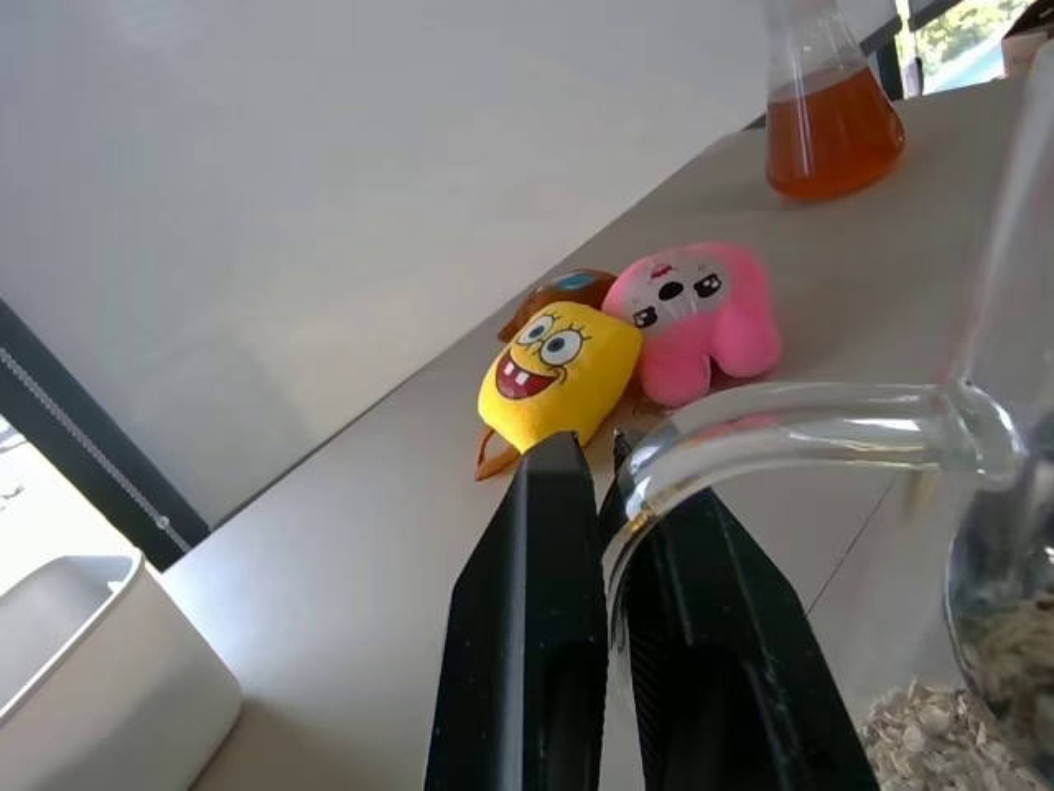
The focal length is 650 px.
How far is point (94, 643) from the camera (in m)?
0.227
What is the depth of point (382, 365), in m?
0.674
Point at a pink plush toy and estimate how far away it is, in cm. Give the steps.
Location: (700, 304)
Edge pixels: (645, 339), (768, 289)
Size in the image = sqrt((768 - 645)^2 + (339 - 289)^2) = 133 px
True size: about 6.8 cm
Depth = focal length * true size / size in the image = 650 * 6.8 / 133 = 33.2 cm
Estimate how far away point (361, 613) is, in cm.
32.2
